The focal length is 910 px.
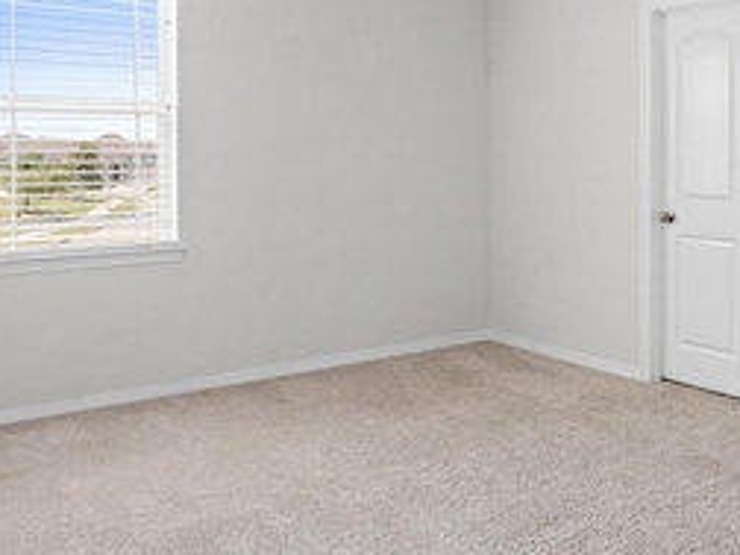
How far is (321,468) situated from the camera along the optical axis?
385cm

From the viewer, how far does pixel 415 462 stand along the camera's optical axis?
3847mm

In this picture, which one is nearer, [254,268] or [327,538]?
[327,538]

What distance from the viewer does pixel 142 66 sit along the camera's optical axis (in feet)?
15.8

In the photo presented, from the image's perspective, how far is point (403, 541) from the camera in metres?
3.11

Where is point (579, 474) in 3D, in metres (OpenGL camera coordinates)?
(0.83, -0.76, -3.59)

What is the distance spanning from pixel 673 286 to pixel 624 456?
1.35 m

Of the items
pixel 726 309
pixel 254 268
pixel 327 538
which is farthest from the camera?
pixel 254 268

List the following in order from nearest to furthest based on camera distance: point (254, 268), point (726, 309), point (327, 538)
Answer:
point (327, 538) < point (726, 309) < point (254, 268)

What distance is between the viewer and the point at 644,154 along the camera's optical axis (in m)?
4.73

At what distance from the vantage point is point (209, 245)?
16.8ft

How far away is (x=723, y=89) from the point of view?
4314 millimetres

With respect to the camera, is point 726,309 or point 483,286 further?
point 483,286

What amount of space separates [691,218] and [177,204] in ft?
8.83

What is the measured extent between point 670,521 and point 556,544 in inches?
17.0

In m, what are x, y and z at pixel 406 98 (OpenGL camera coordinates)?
(0.23, 1.11, -5.60)

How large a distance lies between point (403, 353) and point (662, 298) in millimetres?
1674

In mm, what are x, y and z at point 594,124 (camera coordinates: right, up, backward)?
(1290, 872, -5052)

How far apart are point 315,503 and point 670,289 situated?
91.7 inches

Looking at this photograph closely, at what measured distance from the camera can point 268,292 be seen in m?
5.31

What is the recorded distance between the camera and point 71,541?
330 cm

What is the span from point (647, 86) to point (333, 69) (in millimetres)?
1835

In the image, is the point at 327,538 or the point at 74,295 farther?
the point at 74,295
